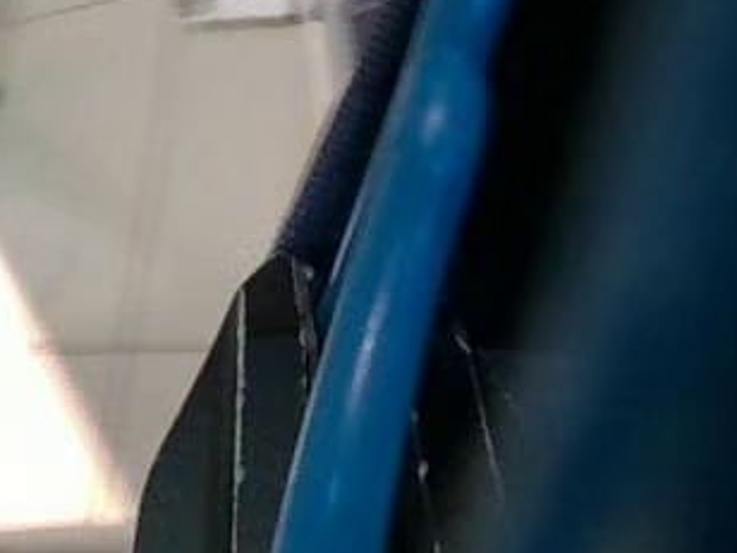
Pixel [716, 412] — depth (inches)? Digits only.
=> 3.4
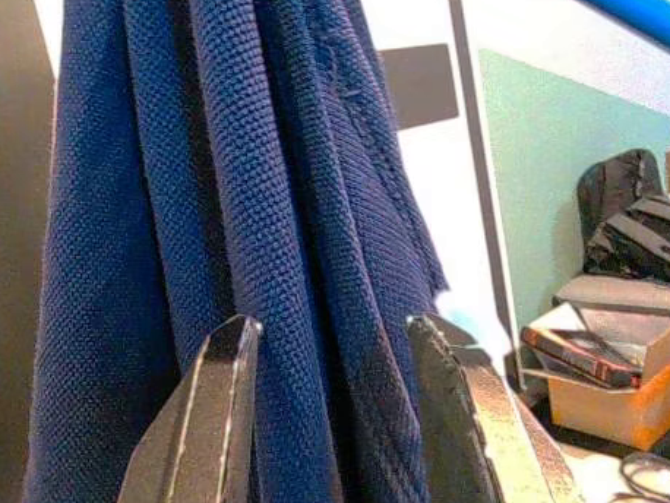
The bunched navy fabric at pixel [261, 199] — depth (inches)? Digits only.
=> 4.4
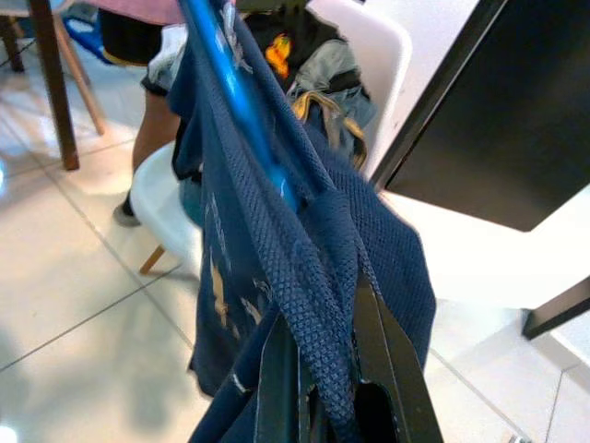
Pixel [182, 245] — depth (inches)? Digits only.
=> 26.3
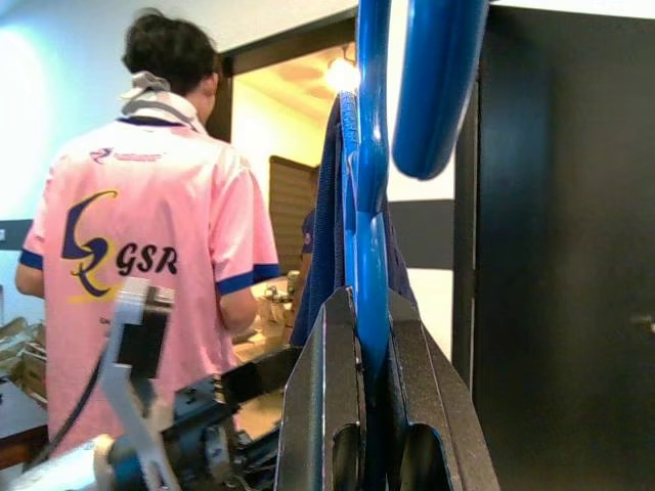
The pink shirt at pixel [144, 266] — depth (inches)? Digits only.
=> 31.8
